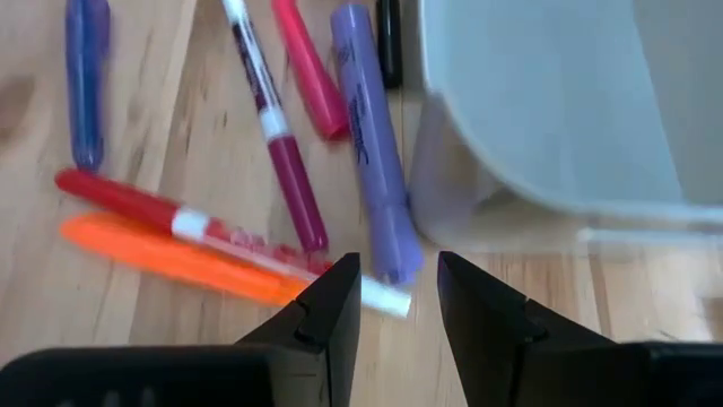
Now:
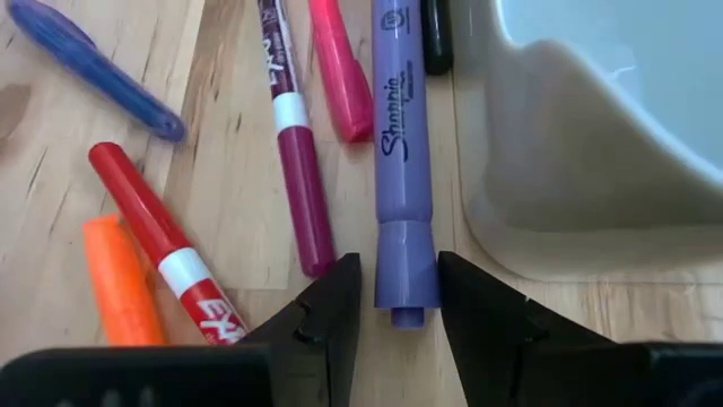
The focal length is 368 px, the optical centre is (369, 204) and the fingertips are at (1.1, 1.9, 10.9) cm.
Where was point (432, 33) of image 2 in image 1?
[385, 56]
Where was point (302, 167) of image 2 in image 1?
[292, 169]
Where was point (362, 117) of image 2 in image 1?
[336, 120]
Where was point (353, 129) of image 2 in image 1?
[331, 129]
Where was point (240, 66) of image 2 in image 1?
[224, 72]
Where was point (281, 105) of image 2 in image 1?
[267, 118]
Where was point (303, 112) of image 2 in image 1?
[285, 123]
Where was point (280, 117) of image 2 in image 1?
[268, 127]
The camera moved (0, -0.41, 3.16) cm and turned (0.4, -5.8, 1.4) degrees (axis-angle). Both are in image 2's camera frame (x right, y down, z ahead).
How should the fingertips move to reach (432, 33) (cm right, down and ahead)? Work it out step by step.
Match in image 1: (385, 56)
Lens distortion: small
With the camera's turn undone = (385, 56) rotated by (-0.4, 5.8, -1.4) degrees = (419, 57)
Disparity in y = 57 − 33 = 24 px
Pixels from centre = 57 − 204 = -147 px
Depth = (focal length × move down − pixels from centre × move ahead) / disparity = (368 × (-0.41) − (-147) × 3.16) / 24 = (-150.88 − (-464.52)) / 24 = 313.64 / 24 = 13.1 cm
Right of the camera = (x − centre x) × depth / focal length = (432 − 369) × 13.1 / 368 = 2.2 cm
Down from the camera = (y − centre y) × depth / focal length = (33 − 204) × 13.1 / 368 = -6.1 cm
Offset = (right, down, depth) − fingertips = (2.2, -6.1, 13.1) − (1.1, 1.9, 10.9) = (1.1, -8.0, 2.2) cm
Is that point where the fingertips would close? no
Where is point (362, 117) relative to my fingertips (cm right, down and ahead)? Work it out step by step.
Match in image 1: (336, 120)
Lens distortion: small
With the camera's turn undone = (336, 120) rotated by (-0.4, 5.8, -1.4) degrees = (371, 123)
Disparity in x = 371 − 362 = 9 px, too small to triangulate
Depth by eye ≈ 11.9 cm
Right of the camera = (x − centre x) × depth / focal length = (362 − 369) × 11.9 / 368 = -0.2 cm
Down from the camera = (y − centre y) × depth / focal length = (117 − 204) × 11.9 / 368 = -2.8 cm
Offset = (right, down, depth) − fingertips = (-0.2, -2.8, 11.9) − (1.1, 1.9, 10.9) = (-1.3, -4.7, 1.0) cm
Is that point where the fingertips would close? no
